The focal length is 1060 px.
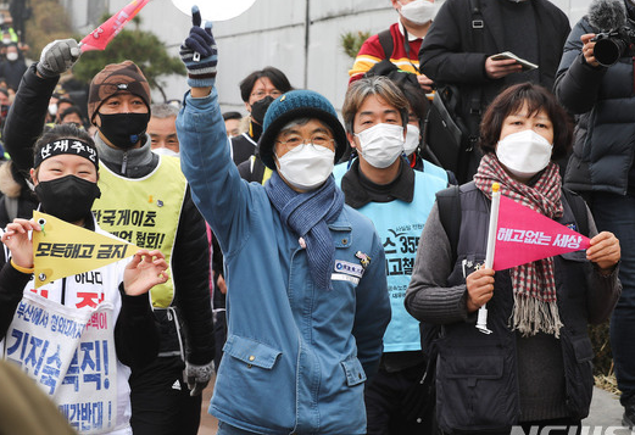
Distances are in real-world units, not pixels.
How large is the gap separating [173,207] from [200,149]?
51.1 inches

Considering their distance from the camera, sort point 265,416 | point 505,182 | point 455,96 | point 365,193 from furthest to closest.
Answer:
point 455,96 > point 365,193 > point 505,182 > point 265,416

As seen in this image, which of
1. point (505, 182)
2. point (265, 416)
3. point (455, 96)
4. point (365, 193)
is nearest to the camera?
point (265, 416)

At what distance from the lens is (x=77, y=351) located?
12.5 ft

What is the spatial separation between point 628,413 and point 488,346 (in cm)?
171

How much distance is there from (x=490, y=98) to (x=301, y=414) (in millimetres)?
2913

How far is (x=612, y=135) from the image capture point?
200 inches

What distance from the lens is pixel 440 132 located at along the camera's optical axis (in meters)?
5.94

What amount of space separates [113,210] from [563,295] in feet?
6.25

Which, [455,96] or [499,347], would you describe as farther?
[455,96]

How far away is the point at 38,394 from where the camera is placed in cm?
71

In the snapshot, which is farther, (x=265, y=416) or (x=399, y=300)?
(x=399, y=300)

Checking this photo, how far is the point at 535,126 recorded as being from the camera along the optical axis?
4.17 meters

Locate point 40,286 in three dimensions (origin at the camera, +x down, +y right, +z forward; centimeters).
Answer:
(25, -99, 378)

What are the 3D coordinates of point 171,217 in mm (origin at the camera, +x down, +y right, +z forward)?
(0, -638, 4619)

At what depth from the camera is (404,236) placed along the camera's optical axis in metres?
4.84

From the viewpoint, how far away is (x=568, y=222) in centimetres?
406

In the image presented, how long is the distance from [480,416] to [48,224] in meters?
1.68

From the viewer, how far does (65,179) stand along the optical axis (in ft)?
13.3

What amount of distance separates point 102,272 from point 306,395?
0.98m

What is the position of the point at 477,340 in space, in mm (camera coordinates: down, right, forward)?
(445, 578, 3859)

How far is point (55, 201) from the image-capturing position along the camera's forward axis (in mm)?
4030

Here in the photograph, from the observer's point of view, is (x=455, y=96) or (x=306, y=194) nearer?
(x=306, y=194)
